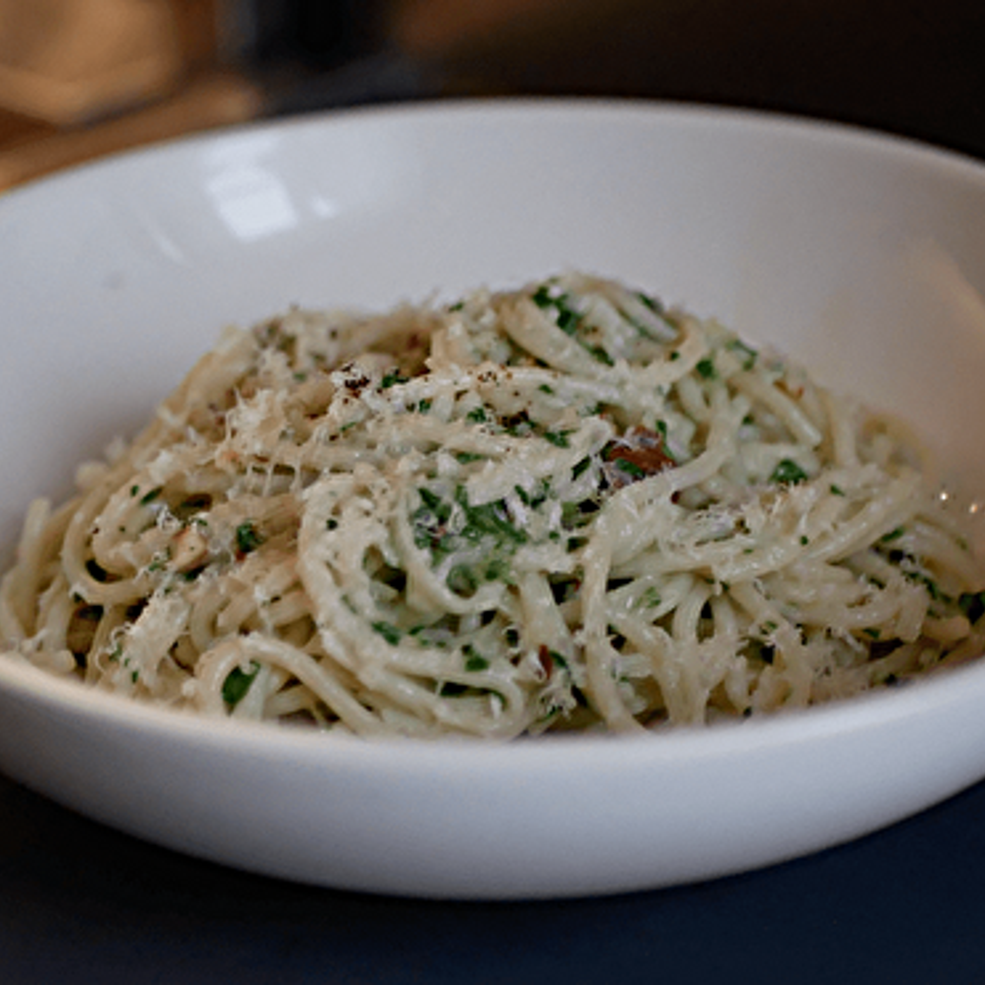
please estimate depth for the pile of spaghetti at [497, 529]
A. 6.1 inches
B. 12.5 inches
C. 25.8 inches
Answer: B.
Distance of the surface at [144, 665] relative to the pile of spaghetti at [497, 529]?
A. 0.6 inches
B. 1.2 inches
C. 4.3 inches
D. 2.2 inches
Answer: D.
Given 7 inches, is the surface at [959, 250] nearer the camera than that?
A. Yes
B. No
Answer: B.
